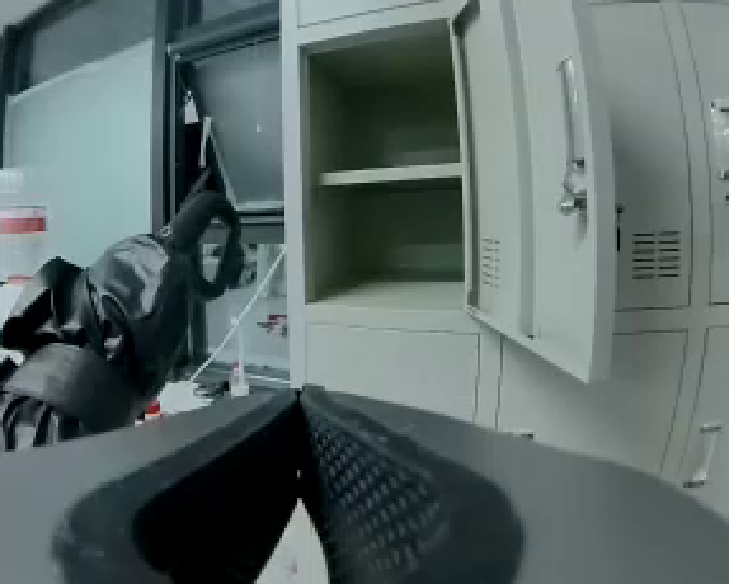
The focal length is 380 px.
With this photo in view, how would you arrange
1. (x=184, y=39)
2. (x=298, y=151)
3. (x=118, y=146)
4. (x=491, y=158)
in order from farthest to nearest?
(x=118, y=146) > (x=184, y=39) > (x=298, y=151) > (x=491, y=158)

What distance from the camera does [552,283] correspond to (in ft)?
1.189

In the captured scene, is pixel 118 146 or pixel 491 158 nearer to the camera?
pixel 491 158

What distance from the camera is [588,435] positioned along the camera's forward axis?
527 millimetres

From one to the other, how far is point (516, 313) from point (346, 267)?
1.570 ft

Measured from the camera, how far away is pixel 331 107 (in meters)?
0.693

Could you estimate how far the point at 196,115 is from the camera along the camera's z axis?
4.748 feet

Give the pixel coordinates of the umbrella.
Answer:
(92, 318)

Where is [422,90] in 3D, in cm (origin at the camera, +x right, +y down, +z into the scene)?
(15.2, -47.2, 83.0)

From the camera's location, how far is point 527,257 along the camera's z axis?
15.38 inches

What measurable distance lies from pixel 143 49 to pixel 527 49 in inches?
73.19

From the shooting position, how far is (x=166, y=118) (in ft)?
4.462

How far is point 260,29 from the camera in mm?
1191

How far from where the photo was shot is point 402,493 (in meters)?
0.076

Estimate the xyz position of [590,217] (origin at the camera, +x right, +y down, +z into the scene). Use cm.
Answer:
(18.4, -5.2, 29.0)

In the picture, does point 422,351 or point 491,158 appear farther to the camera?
point 422,351

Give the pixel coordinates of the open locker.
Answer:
(387, 168)

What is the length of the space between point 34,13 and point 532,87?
332.6 centimetres

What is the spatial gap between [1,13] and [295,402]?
3.594m
